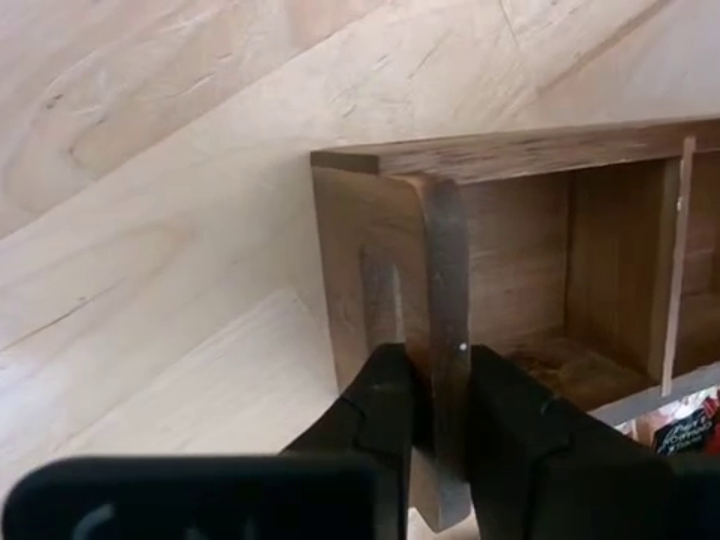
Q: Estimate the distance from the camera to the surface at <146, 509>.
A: About 3.6 cm.
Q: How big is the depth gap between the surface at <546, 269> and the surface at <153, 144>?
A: About 4.0 cm.
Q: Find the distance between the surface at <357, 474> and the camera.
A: About 3.5 cm.
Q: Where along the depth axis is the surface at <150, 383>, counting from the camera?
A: About 12.9 cm.
